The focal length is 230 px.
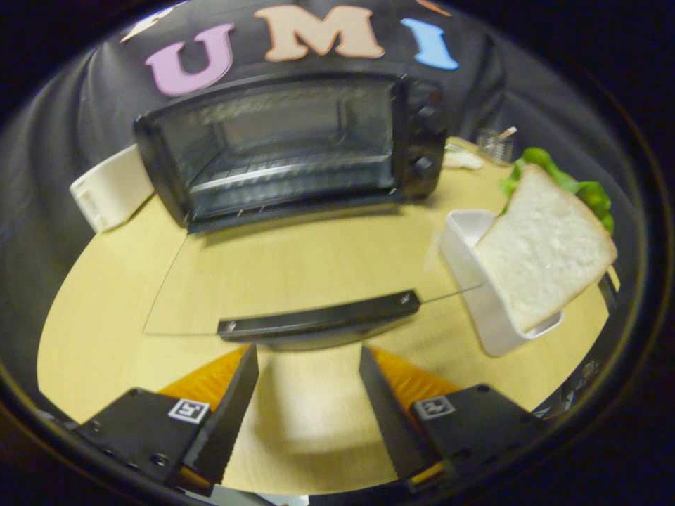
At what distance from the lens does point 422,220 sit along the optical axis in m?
0.282

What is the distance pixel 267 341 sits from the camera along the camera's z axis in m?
0.142

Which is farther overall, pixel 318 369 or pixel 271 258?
pixel 271 258

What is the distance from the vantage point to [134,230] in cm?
32.6

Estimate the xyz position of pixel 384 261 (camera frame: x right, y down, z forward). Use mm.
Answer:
(47, 10, 226)

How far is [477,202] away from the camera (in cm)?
32.0

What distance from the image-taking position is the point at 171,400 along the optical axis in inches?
2.08

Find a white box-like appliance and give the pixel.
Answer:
[112, 186]

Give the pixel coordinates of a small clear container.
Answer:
(496,144)

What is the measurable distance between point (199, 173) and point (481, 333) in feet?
1.225

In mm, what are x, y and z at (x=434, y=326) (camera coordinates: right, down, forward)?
(80, 67, 168)

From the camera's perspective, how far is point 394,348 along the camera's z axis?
157mm

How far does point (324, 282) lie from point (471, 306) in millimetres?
139

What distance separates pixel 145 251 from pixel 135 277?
6.5cm

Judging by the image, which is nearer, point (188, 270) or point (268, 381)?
point (268, 381)

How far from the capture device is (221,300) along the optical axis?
19.7cm

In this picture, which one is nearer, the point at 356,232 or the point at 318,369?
the point at 318,369

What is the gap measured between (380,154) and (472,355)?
0.849 ft

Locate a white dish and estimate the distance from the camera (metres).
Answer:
(489, 316), 0.151 metres

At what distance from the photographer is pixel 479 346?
0.150 metres

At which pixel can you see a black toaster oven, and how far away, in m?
[292, 147], 0.361 m

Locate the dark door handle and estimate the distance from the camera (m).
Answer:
[320, 320], 0.143 m
